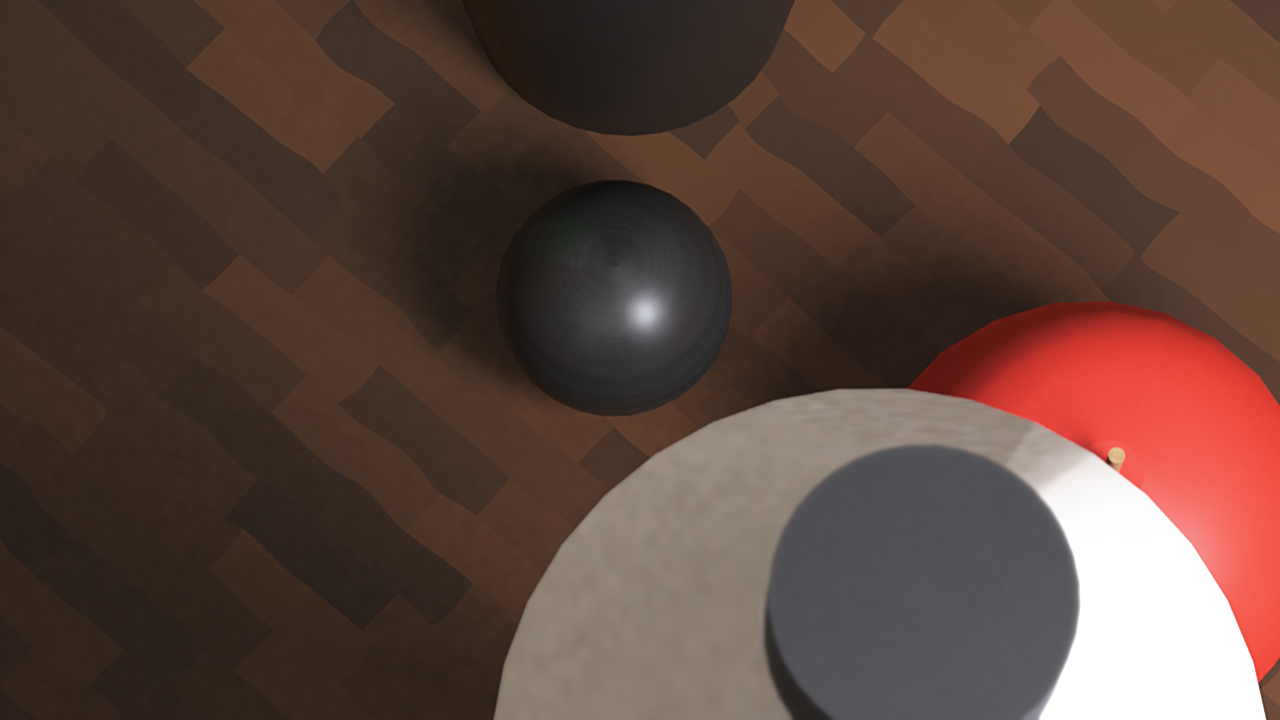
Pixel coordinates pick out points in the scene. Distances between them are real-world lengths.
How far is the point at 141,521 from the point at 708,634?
303 mm

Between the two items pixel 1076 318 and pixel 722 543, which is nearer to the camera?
pixel 722 543

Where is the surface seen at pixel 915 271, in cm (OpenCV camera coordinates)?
(4.8, -1.5, 75.0)

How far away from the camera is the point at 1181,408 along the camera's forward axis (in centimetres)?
67.5

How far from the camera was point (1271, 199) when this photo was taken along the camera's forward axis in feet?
2.47

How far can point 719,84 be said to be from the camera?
29.07 inches

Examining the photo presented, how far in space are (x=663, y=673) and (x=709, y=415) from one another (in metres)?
0.29

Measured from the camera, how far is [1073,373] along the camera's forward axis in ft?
2.22

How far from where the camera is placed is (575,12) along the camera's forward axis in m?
0.68

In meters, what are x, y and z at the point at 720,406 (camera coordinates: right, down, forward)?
(0.014, 0.008, 0.743)

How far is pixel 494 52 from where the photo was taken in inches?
29.19

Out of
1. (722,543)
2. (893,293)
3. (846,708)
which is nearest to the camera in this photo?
(846,708)

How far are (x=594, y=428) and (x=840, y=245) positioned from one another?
54 mm

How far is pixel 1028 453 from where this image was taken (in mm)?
483

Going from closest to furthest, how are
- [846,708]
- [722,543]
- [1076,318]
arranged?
[846,708], [722,543], [1076,318]

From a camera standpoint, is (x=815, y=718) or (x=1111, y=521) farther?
(x=1111, y=521)

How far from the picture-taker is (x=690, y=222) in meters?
0.72

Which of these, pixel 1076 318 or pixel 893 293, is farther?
pixel 893 293

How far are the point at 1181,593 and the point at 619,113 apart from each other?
0.28 metres

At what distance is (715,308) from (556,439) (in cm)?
4.2

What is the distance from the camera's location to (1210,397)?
67.8 centimetres

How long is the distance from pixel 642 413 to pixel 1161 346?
10.2 centimetres

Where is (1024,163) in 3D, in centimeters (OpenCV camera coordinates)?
(6.7, -3.4, 75.6)
